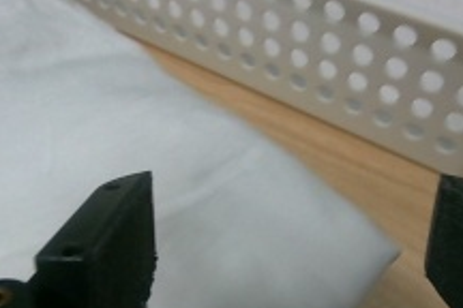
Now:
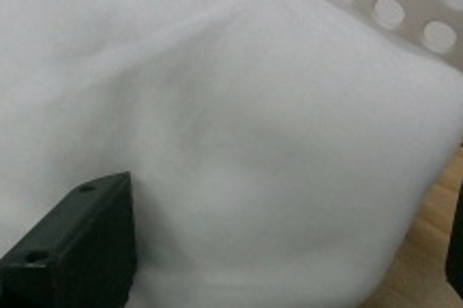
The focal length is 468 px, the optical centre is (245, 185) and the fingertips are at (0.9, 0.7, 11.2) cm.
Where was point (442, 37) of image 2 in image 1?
[424, 108]
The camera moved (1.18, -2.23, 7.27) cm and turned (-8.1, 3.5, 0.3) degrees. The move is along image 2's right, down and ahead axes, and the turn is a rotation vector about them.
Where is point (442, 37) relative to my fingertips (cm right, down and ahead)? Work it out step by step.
Same point in image 1: (424, 108)
Lens distortion: small
With the camera's turn undone = (424, 108) rotated by (8.1, -3.5, -0.3) degrees = (397, 40)
Shift in x = 397 - 442 = -45 px
Pixels from centre = 397 - 245 = 152 px
Depth = (focal length · move right - pixels from centre · move ahead) / shift = (468 · 1.18 - 152 · 7.27) / (-45) = (552.24 - 1105.04) / (-45) = -552.8 / (-45) = 12.3 cm
Right of the camera = (x - centre x) · depth / focal length = (442 - 245) · 12.3 / 468 = 5.2 cm
Down from the camera = (y - centre y) · depth / focal length = (37 - 185) · 12.3 / 468 = -3.9 cm
From the fingertips = (right, down, depth) - fingertips = (5.2, -3.9, 12.3) - (0.9, 0.7, 11.2) = (4.3, -4.6, 1.1) cm
Would closing now pinch that exact spot? no
